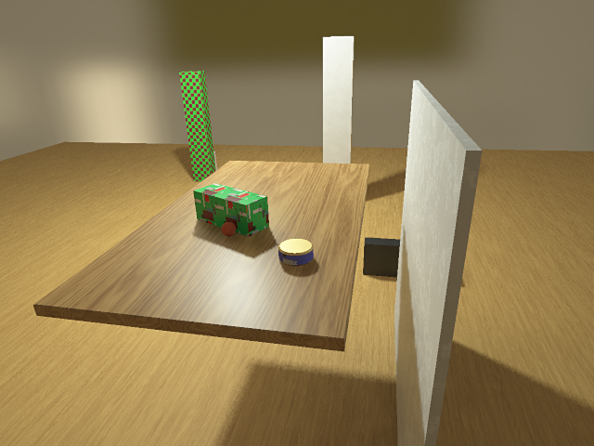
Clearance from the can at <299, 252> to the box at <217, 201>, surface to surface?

About 0.141 metres.

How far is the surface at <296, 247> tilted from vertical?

About 90 deg.

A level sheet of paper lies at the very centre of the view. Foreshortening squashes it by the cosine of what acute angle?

About 67 deg.

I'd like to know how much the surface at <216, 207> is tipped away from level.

About 90 deg.

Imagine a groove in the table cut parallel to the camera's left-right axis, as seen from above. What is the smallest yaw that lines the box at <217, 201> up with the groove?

About 38 deg.

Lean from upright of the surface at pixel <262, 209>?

About 0 deg.

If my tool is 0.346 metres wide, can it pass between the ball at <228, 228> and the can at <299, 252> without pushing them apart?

No.

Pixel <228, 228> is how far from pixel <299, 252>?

About 0.248 metres.

